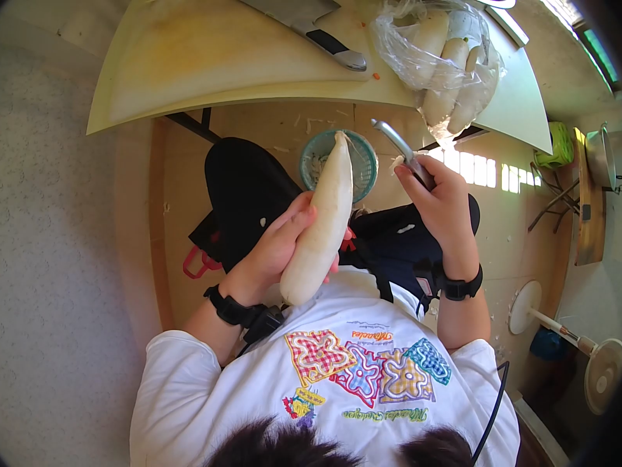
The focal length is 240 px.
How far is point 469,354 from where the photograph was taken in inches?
10.35

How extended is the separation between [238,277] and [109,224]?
0.747 metres

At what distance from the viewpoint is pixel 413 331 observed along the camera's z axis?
29.3cm

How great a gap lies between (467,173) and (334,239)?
115.1 centimetres

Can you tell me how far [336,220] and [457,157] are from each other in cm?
112.8

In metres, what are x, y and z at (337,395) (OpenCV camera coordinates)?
(0.030, 0.156, 0.191)

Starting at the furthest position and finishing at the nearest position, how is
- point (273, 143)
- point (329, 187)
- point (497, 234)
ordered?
1. point (497, 234)
2. point (273, 143)
3. point (329, 187)

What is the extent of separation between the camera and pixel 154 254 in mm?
939

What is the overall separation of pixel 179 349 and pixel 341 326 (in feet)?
0.680

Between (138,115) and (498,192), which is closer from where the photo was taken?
(138,115)

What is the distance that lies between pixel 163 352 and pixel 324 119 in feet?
3.400

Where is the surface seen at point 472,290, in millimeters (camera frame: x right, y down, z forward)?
(220, 75, 262)

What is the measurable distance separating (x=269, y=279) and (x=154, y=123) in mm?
1052

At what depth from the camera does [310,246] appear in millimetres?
273

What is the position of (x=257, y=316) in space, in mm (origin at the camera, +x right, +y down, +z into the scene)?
(-74, 116, 315)

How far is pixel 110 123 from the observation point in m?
0.272

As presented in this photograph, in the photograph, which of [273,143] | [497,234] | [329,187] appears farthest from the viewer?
[497,234]

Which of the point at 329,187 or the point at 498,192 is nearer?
the point at 329,187

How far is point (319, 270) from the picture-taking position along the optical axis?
0.277m

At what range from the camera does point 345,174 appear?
0.274 m

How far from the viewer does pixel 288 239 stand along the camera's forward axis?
271 millimetres

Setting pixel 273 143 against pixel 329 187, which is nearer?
pixel 329 187

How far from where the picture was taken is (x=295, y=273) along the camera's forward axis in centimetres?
28.1
